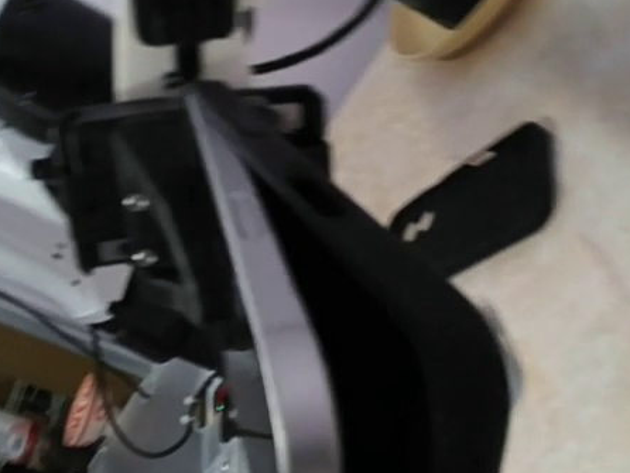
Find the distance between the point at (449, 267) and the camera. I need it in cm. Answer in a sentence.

The depth of the point at (449, 267) is 44.8 centimetres.

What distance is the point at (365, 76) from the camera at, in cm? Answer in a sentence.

From where the picture was taken, the point at (365, 76) is about 73.1 centimetres away.

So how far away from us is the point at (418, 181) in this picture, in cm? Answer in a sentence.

The point at (418, 181) lies at roughly 54.1 centimetres from the camera.

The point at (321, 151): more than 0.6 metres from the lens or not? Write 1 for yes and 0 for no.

0

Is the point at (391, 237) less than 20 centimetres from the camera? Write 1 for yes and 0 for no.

1

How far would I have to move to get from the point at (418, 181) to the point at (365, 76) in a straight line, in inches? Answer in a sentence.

The distance of the point at (418, 181) from the point at (365, 76) is about 9.0 inches.

